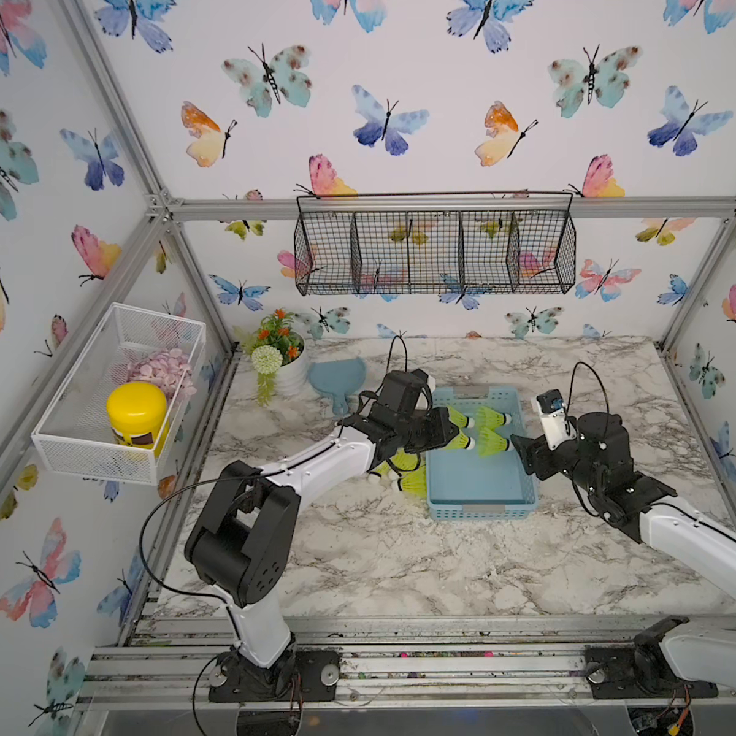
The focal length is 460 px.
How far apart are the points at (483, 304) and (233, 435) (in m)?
0.681
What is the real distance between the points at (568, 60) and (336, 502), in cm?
91.0
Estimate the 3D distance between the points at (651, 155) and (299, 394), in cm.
91.2
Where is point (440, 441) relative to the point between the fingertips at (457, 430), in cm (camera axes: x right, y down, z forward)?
-3.6, 1.1, -10.3
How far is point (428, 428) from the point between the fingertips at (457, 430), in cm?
11.5
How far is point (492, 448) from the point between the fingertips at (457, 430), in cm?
13.0
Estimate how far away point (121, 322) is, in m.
0.777
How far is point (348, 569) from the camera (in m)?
0.868
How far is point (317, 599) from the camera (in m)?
0.834
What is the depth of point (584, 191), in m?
0.951
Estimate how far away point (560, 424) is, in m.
0.729
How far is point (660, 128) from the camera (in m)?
0.860
